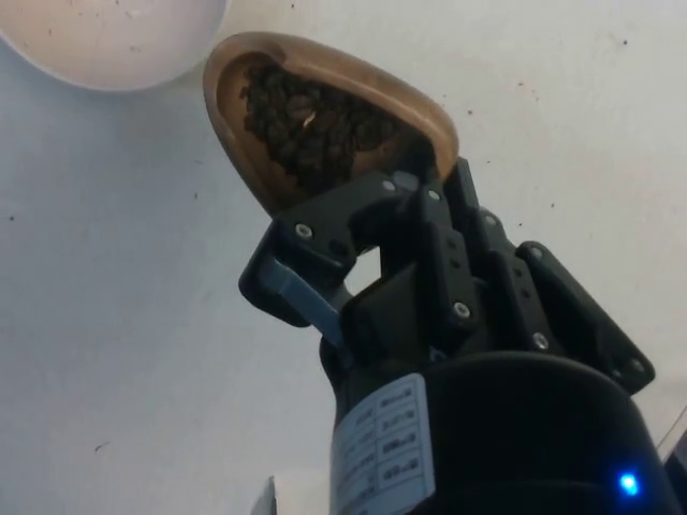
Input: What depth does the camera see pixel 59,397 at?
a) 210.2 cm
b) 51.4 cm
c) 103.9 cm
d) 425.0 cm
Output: b)
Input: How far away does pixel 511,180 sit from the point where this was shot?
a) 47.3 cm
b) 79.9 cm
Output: a)
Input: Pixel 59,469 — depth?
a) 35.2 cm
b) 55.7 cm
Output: b)
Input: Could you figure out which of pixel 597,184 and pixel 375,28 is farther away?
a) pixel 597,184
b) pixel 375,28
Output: a)
